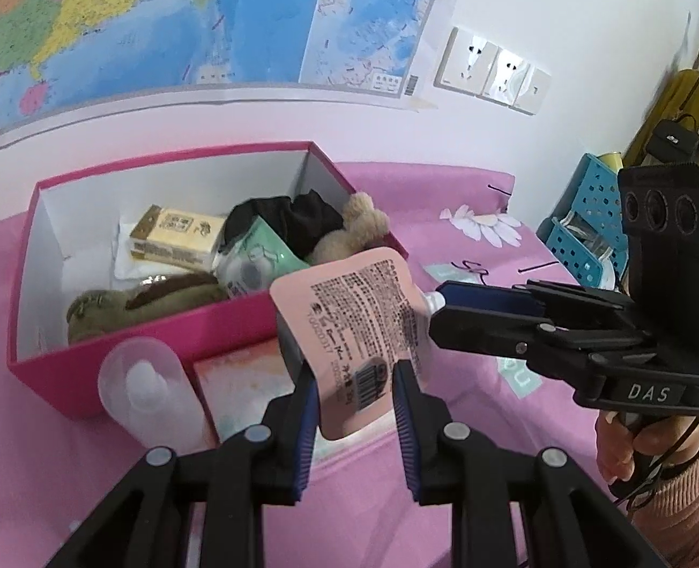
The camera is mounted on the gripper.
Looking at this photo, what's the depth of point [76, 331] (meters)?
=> 0.160 m
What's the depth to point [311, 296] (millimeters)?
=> 120 mm
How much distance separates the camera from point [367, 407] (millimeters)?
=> 121 mm
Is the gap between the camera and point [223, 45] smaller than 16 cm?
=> no
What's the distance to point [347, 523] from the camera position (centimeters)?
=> 18.3 cm
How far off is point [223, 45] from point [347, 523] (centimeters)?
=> 39.7 cm
